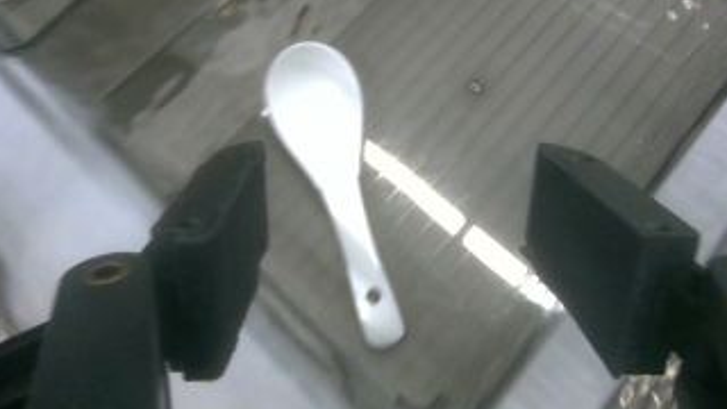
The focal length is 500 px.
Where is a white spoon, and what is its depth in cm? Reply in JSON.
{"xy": [312, 89], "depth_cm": 22.4}
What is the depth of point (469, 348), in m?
0.194
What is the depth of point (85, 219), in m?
0.236
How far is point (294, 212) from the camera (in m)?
0.224
